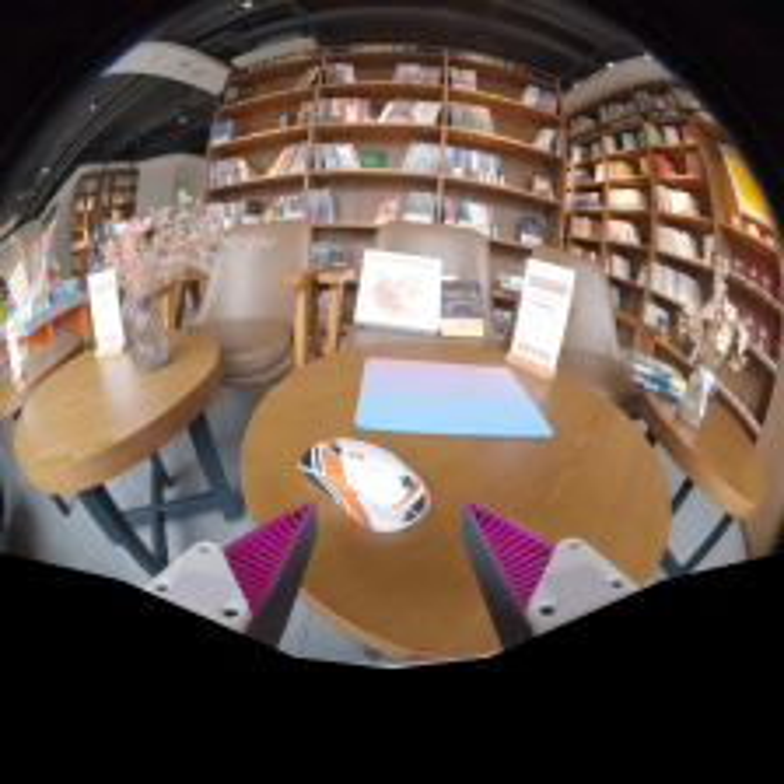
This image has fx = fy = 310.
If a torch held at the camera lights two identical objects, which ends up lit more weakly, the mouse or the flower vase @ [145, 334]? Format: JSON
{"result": "the flower vase"}

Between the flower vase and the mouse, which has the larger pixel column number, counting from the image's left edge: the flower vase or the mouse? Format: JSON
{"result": "the mouse"}

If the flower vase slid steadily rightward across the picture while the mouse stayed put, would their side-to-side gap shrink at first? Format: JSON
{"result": "yes"}

